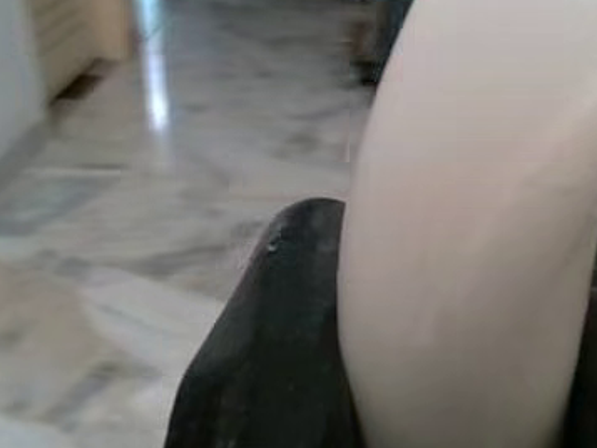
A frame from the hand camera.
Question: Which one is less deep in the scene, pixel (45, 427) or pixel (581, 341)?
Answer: Pixel (581, 341).

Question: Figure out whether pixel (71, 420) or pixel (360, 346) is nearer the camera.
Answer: Pixel (360, 346).

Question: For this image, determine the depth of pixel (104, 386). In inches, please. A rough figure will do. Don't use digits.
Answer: Forty-three inches.

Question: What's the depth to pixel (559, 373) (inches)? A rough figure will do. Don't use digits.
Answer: Two inches.

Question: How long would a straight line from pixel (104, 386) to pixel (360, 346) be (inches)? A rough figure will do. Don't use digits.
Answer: Forty-three inches.

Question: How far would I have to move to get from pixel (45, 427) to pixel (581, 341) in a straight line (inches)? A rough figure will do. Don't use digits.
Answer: Forty-two inches.

